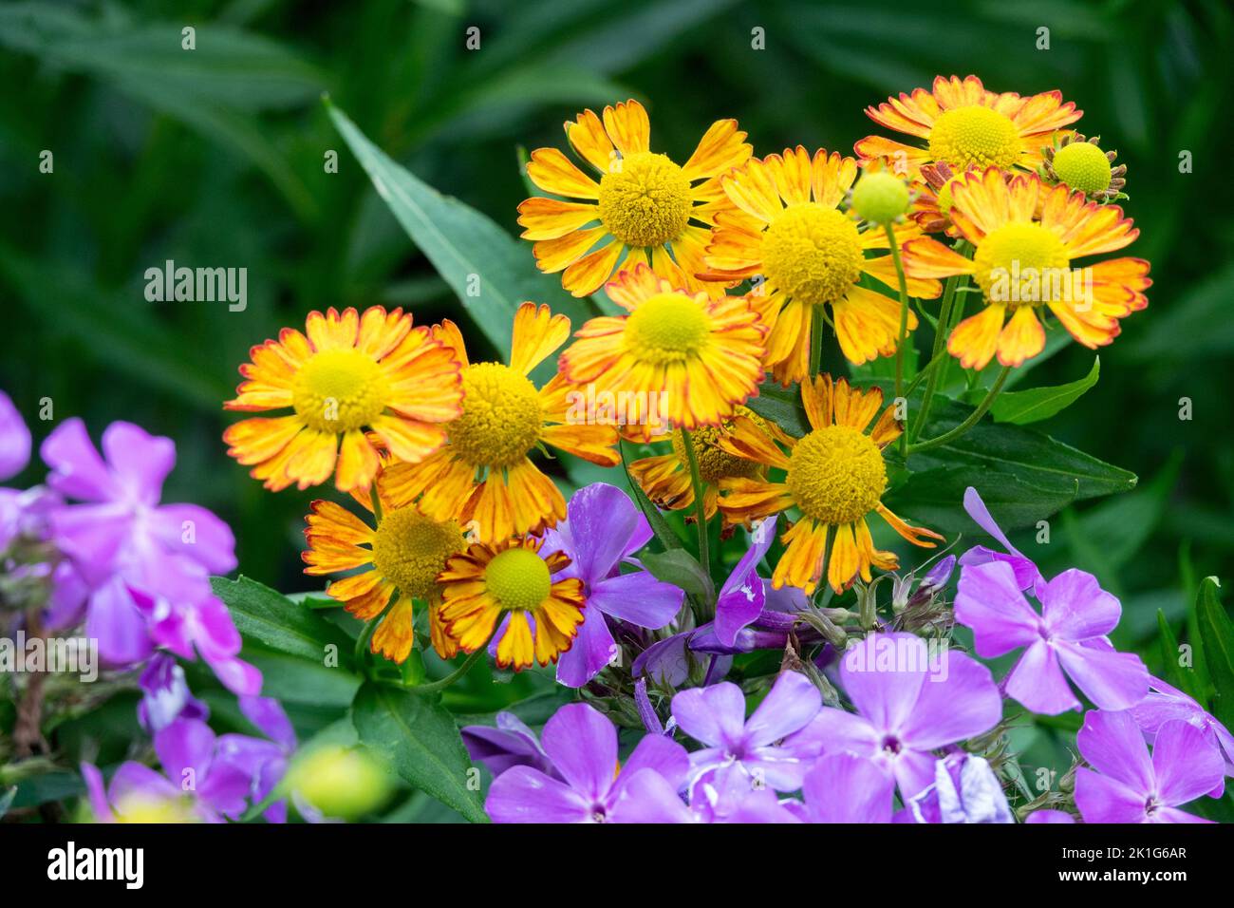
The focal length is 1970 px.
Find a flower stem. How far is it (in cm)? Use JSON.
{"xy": [902, 323], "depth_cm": 33.6}
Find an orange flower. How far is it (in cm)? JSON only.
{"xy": [345, 398], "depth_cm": 32.5}
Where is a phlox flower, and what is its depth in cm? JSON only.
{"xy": [591, 777], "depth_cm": 33.4}
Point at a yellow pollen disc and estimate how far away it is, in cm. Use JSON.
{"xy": [496, 416], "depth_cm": 33.3}
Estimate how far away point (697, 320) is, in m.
0.33
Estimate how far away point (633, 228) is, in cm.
36.5
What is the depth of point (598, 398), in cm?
32.5
